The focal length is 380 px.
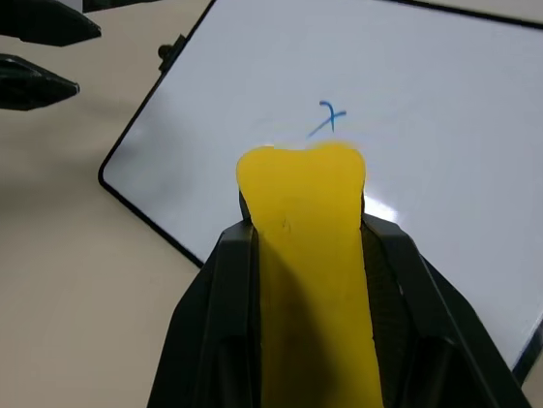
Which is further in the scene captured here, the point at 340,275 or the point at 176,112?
the point at 176,112

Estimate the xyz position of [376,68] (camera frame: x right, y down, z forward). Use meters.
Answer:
(0.061, -0.079, 0.220)

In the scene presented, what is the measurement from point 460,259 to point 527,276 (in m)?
0.026

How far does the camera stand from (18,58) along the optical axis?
190 millimetres

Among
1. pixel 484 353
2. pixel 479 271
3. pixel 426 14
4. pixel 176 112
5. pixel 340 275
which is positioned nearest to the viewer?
pixel 484 353

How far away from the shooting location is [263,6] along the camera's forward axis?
27.2 cm

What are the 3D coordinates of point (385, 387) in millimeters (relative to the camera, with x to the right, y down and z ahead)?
(22, 36, 75)

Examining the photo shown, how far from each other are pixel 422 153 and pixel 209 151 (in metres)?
0.131

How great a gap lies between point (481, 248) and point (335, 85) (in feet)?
0.396

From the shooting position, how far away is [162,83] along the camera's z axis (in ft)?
0.950

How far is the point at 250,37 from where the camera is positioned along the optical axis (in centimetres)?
26.8

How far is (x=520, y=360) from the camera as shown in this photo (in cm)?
15.5

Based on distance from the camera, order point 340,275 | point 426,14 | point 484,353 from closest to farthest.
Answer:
point 484,353 < point 340,275 < point 426,14

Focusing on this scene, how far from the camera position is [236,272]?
73 millimetres

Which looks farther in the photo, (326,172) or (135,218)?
(135,218)

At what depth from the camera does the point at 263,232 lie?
93 millimetres

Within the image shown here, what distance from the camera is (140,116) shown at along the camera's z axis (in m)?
0.288

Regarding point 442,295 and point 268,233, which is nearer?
point 442,295

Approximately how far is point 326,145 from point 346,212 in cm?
2.0

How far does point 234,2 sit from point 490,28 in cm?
17.8

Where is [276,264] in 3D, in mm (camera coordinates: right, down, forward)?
(1, 14, 90)

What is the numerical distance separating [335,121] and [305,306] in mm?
155

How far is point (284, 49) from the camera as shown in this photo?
25.2 centimetres
